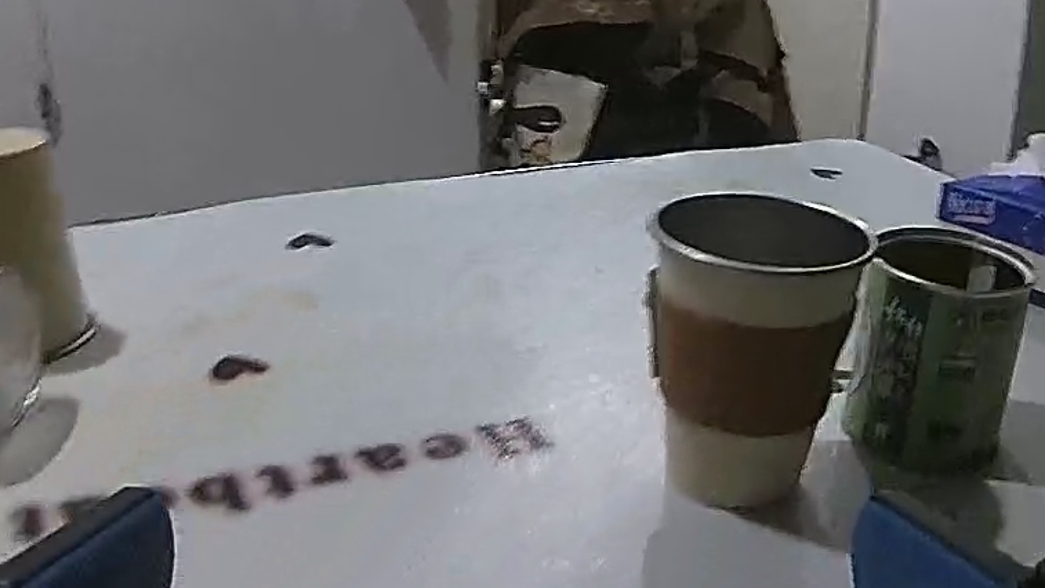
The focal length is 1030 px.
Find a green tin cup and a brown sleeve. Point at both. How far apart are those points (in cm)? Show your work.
Green tin cup: at (935, 348), depth: about 37.8 cm
Brown sleeve: at (748, 356), depth: about 34.5 cm
Offset in the image plane: about 8.4 cm
Depth offset = 37.8 - 34.5 = 3.3 cm
Distance = sqrt(offset in the image plane^2 + depth offset^2) = sqrt(8.4^2 + 3.3^2) = 9.0 cm
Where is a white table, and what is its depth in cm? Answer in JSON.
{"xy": [376, 356], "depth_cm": 48.6}
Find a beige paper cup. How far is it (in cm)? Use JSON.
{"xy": [11, 238], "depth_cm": 44.8}
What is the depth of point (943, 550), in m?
0.114
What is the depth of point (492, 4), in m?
1.374
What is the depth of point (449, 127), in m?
1.386
